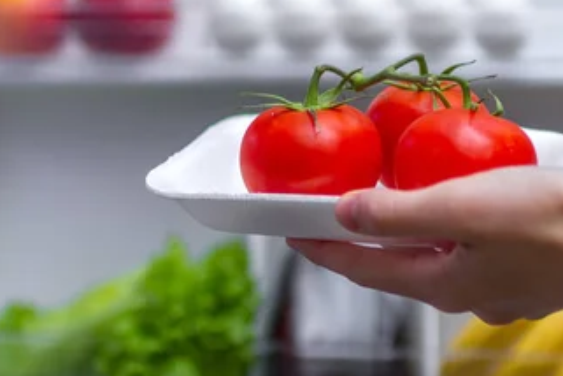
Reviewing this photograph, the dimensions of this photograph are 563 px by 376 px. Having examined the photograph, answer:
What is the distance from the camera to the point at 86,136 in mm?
1418

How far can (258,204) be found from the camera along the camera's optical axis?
59 cm

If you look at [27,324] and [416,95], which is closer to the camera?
[416,95]

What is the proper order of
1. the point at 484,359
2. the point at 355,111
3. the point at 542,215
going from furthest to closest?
the point at 484,359
the point at 355,111
the point at 542,215

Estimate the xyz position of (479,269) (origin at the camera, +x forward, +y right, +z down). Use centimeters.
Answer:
(58, 10, 4)

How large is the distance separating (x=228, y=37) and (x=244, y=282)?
0.85 feet

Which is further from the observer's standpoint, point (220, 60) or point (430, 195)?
point (220, 60)

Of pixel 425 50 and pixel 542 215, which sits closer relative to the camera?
pixel 542 215

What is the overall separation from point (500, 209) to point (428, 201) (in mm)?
33

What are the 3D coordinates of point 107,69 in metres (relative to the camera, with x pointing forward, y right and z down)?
(1.27, -0.19, -0.13)

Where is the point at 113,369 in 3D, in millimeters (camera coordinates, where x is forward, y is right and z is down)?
(1266, -177, 191)

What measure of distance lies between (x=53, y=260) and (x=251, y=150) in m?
0.82

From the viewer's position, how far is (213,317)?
125 cm

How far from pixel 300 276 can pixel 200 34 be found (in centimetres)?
31

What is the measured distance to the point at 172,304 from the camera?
1.25 meters

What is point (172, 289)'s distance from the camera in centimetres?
126

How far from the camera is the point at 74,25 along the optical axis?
131cm

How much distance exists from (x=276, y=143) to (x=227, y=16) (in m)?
0.63

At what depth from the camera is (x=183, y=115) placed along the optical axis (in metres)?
1.41

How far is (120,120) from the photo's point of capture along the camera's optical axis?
1416 millimetres

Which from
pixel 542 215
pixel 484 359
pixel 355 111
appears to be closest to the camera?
pixel 542 215

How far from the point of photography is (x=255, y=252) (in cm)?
129

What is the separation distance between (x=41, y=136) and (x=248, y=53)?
1.00 feet
